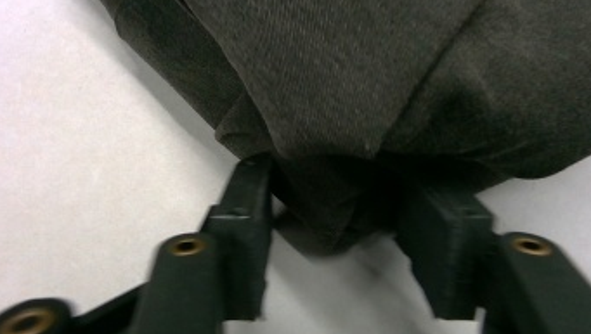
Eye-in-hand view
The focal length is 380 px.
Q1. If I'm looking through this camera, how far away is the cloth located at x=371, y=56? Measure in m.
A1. 0.063

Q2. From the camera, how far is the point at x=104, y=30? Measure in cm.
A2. 15.0

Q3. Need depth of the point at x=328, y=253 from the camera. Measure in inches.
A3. 4.1

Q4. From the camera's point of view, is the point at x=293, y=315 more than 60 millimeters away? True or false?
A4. true

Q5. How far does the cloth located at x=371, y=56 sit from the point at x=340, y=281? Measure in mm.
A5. 63

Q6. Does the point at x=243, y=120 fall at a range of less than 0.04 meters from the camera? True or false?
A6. false

